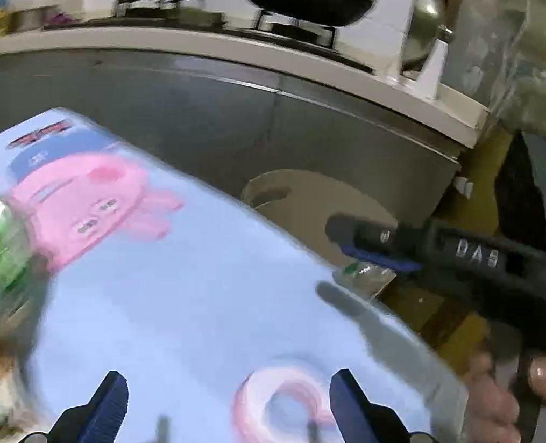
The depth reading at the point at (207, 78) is 56.0 cm.
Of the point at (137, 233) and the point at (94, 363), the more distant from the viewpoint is the point at (137, 233).
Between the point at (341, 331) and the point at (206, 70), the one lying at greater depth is the point at (206, 70).
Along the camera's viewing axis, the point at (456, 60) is 68.7 cm out.
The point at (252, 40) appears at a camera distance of 54.5 cm.
